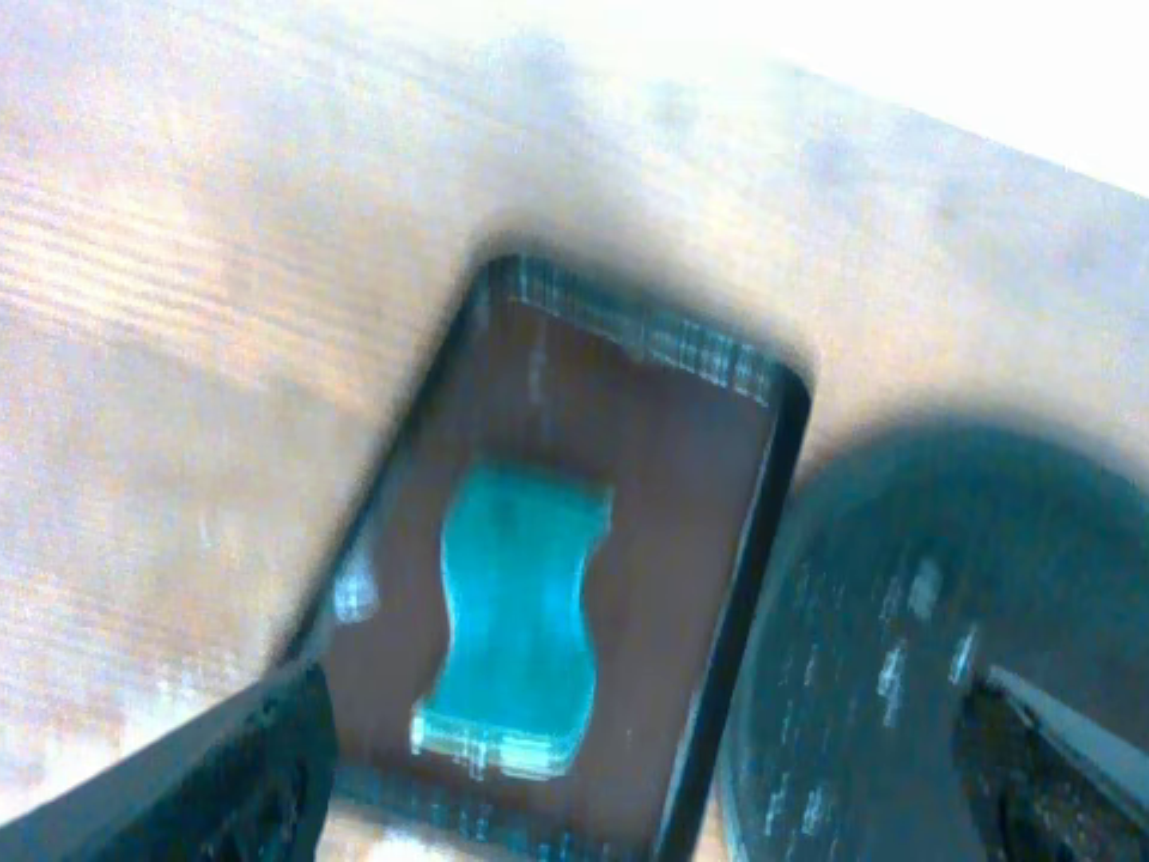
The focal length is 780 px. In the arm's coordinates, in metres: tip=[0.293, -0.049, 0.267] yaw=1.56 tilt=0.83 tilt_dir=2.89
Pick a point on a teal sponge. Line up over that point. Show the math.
Teal sponge: pixel (511, 611)
Where the gripper would land: (490, 704)
Error right in the picture ≈ 0.007 m
Error up in the picture ≈ 0.038 m
Picture right, in the arm's axes = (cos(yaw), sin(yaw)) = (cos(1.56), sin(1.56)) = (0.011, 1.000)
Picture up, in the arm's axes = (-sin(yaw), cos(yaw)) = (-1.000, 0.011)
Move = error right × picture right + error up × picture up = 0.007 × (0.011, 1.000) + 0.038 × (-1.000, 0.011) = (-0.038, 0.007) m
Goal = tip + move = (0.293, -0.049) + (-0.038, 0.007) = (0.255, -0.042) m
Length of the move = √((-0.038)² + 0.007²) = 0.039 m
Lined up before the move (within 0.02 m)? 0.039 ≥ 0.02, so no
